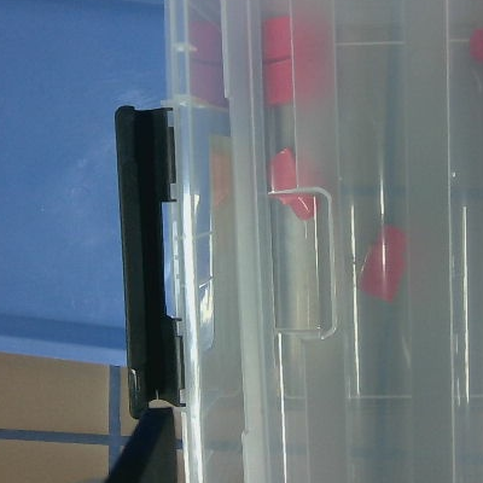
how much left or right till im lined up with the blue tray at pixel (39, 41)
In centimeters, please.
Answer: Left: 23.4 centimetres.
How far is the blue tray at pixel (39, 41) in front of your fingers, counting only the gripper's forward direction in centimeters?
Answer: 33.5 centimetres.
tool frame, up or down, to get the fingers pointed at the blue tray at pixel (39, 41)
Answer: Up.
